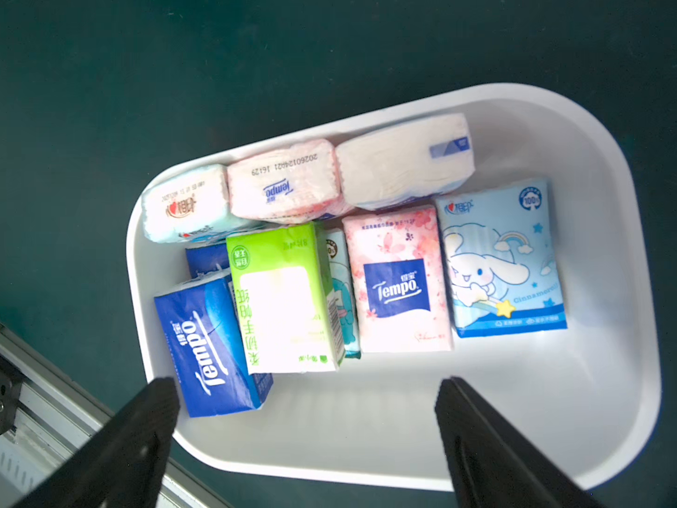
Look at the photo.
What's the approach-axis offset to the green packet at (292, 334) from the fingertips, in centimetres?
6.3cm
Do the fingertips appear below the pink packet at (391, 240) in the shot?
Yep
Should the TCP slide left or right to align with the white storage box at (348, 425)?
Right
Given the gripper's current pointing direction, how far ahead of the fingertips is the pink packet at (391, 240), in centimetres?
9.4cm
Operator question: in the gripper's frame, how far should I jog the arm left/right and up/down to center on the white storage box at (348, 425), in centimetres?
Right 2.8cm; down 10.3cm
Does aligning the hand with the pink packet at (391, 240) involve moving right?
Yep
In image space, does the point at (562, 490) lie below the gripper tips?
Yep
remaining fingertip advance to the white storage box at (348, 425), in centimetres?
6.1cm
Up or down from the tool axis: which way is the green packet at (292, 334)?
Down
